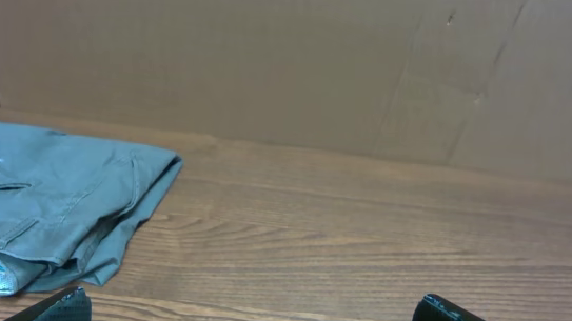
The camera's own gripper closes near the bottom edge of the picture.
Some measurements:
the grey cloth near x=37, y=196 distance from viewpoint ... 33 centimetres
the grey cloth left/right of gripper ... Left
